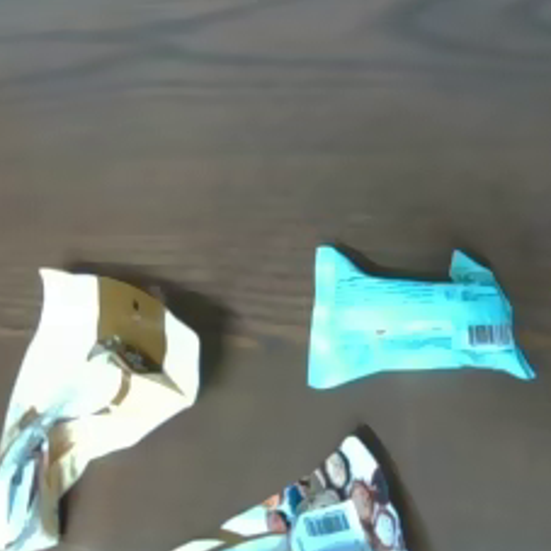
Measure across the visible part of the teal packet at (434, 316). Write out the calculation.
Real size: about 11.0 cm
Edges: (314, 316), (510, 316)
Size in the image = 510 - 314 = 196 px
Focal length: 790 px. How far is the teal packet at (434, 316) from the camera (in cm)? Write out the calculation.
Distance from the camera = focal length * real size / size in the image = 790 * 11.0 / 196 = 44.3 cm
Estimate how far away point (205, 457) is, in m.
0.489
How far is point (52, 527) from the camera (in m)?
0.482
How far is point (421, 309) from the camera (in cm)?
43.5
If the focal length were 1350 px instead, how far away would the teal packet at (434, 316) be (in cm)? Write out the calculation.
Distance from the camera = focal length * real size / size in the image = 1350 * 11.0 / 196 = 75.8 cm
